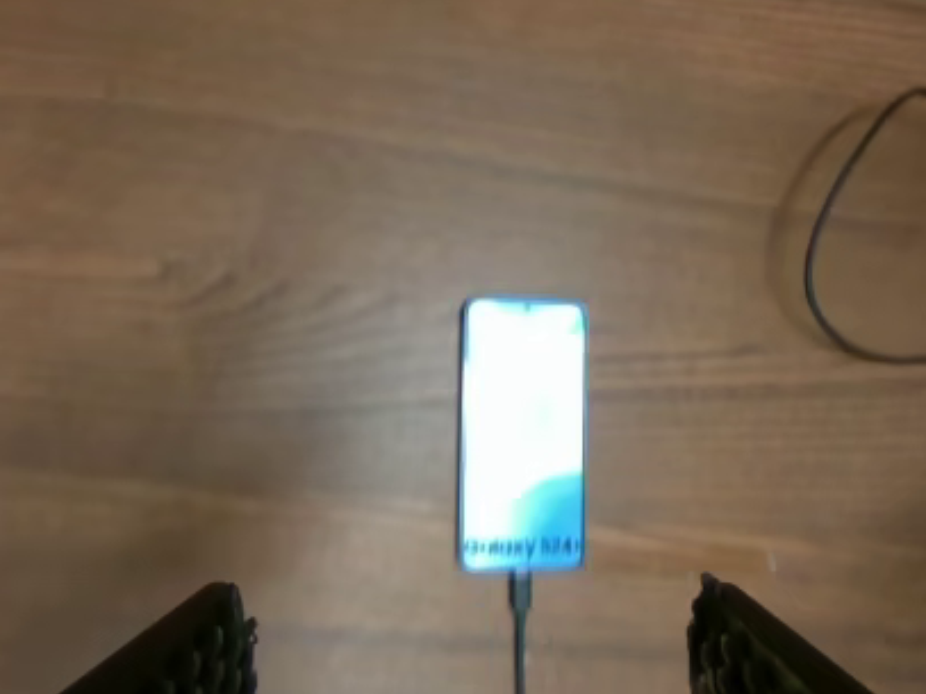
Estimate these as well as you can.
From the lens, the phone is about 44 centimetres away.
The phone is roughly 7 centimetres across.
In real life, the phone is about 16 centimetres long.
